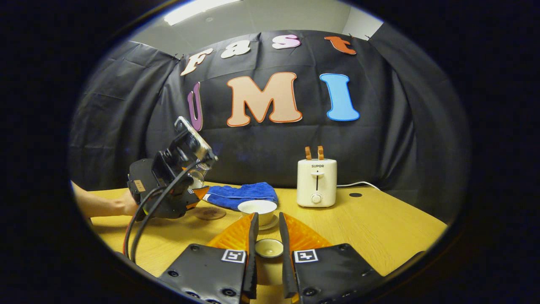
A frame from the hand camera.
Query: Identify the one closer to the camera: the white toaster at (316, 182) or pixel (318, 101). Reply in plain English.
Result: Checking the white toaster at (316, 182) against pixel (318, 101), the one with less depth is the white toaster at (316, 182).
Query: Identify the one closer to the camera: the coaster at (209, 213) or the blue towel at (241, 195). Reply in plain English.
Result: Checking the coaster at (209, 213) against the blue towel at (241, 195), the one with less depth is the coaster.
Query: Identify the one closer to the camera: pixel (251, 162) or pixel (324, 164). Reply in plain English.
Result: Checking pixel (251, 162) against pixel (324, 164), the one with less depth is pixel (324, 164).
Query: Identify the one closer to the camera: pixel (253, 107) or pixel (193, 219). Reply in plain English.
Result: Checking pixel (253, 107) against pixel (193, 219), the one with less depth is pixel (193, 219).
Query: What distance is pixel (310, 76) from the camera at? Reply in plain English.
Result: The distance between the lens and pixel (310, 76) is 0.582 metres.
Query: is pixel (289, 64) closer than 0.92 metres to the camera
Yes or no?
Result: yes
